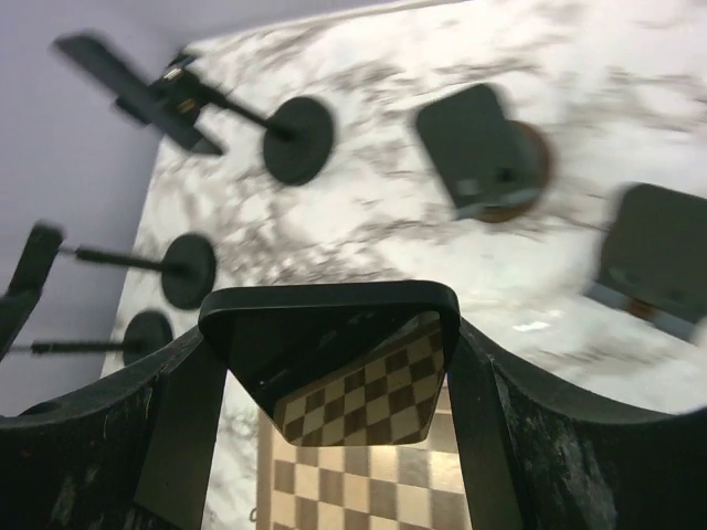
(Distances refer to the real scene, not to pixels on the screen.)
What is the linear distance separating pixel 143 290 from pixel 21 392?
241 mm

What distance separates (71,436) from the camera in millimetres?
66

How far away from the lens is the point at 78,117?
0.66 metres

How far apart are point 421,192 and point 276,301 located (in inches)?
13.47

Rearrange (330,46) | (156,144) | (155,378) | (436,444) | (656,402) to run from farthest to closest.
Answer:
(156,144) → (330,46) → (436,444) → (656,402) → (155,378)

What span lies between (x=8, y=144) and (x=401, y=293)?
2.364 ft

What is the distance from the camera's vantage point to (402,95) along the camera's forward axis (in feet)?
1.51

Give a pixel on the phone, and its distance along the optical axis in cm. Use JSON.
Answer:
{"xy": [309, 342], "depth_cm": 12.2}

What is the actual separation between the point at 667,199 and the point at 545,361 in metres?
0.17

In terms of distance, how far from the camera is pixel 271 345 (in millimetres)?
123

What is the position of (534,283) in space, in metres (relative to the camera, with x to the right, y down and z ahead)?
(0.148, 0.013, 0.359)

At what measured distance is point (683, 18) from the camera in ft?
1.07

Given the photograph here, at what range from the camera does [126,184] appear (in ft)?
2.40

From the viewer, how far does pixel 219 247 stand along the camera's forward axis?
0.59 m

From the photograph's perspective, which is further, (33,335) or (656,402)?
(33,335)

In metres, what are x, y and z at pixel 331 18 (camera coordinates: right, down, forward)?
(-0.031, -0.312, 0.539)

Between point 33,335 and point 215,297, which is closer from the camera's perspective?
point 215,297

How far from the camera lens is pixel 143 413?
87 mm
